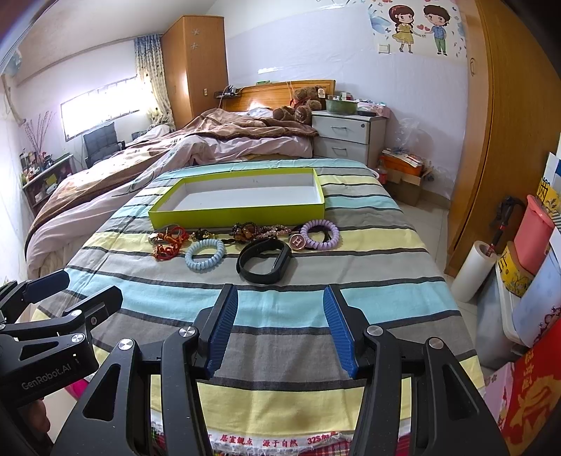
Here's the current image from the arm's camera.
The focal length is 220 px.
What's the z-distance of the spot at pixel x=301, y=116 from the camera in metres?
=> Somewhere near 1.259 meters.
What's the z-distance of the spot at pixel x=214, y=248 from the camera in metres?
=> Somewhere near 0.279 meters.
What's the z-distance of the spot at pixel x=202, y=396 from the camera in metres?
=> Somewhere near 0.126 meters.
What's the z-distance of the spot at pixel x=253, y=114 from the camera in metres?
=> Somewhere near 1.783 meters.
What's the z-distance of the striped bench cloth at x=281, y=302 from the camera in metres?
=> Somewhere near 0.202 meters.
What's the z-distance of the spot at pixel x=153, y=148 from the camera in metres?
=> Somewhere near 1.339 meters.
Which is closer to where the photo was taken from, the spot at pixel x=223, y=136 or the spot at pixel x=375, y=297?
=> The spot at pixel x=375, y=297 sits closer.
